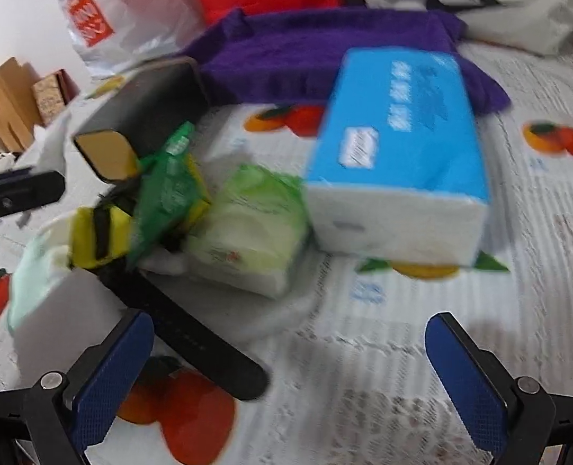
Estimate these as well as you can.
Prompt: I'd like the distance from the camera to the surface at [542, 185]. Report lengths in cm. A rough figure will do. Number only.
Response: 18

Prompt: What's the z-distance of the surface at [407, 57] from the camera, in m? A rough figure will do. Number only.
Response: 0.20

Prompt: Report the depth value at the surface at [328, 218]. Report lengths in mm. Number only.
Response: 163

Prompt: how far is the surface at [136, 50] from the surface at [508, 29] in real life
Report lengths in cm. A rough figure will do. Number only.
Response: 57

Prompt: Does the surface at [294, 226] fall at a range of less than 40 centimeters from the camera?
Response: Yes.

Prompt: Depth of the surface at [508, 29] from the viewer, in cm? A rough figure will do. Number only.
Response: 30

